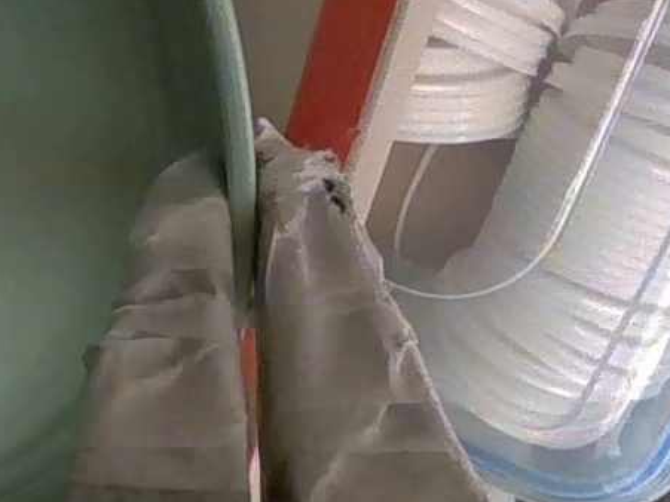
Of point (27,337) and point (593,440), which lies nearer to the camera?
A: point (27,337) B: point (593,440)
A
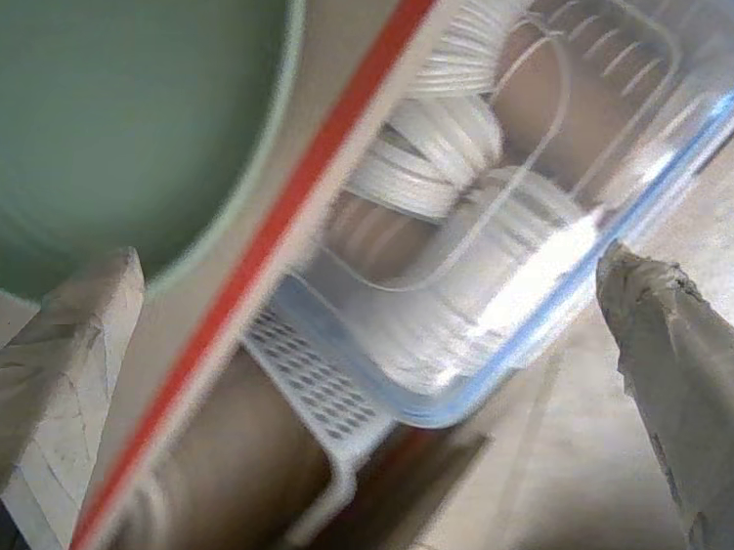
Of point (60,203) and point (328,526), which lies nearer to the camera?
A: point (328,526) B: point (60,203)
B
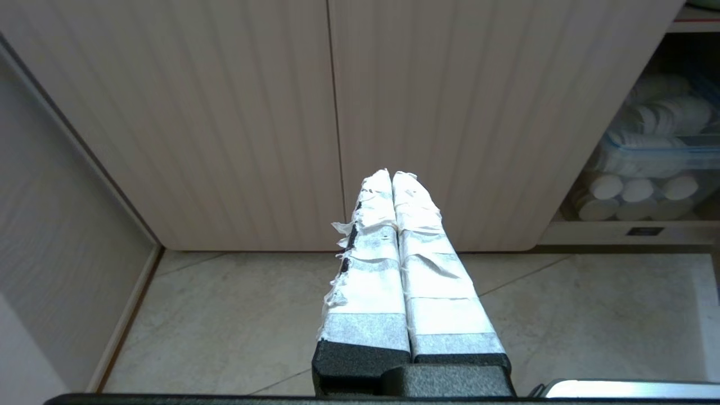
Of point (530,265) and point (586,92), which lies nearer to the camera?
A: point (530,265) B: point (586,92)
B
